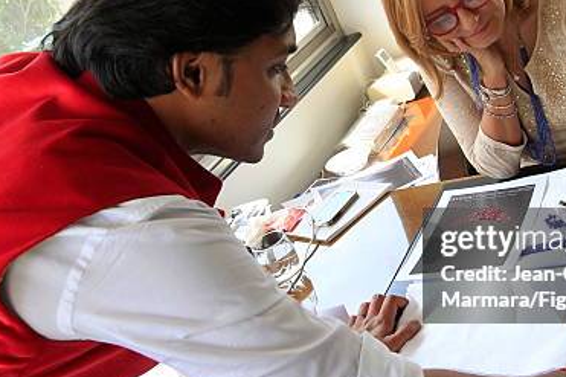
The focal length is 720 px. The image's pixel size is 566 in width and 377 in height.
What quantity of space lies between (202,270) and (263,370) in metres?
0.11

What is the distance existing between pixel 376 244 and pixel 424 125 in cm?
96

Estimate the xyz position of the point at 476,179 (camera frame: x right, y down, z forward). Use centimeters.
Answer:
(38, -2, 139)

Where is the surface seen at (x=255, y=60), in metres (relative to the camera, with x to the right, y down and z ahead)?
(-0.03, -0.15, 0.83)

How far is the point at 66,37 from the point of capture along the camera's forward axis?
889mm

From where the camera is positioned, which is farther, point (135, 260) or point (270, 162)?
point (270, 162)

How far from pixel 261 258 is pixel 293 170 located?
0.96m

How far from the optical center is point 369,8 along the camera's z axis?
2712mm

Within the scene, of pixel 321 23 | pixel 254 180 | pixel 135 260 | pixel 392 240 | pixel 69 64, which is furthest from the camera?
pixel 321 23

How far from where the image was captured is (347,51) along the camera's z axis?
8.67 feet

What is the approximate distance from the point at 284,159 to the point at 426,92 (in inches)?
23.0

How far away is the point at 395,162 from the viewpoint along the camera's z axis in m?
1.96

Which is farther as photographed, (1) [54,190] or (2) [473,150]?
(2) [473,150]

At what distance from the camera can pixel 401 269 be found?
4.03ft

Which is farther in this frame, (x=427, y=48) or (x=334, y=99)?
(x=334, y=99)

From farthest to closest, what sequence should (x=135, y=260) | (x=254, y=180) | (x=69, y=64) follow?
(x=254, y=180), (x=69, y=64), (x=135, y=260)

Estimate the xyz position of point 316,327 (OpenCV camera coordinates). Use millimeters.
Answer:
(33, 136, 709)

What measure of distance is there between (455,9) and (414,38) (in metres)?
0.12

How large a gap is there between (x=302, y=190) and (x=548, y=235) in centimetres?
138

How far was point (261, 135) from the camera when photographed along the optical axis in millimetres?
891

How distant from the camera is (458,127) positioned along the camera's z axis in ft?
5.30

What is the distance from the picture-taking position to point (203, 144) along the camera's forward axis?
2.95 feet

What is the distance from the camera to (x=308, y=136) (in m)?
2.44
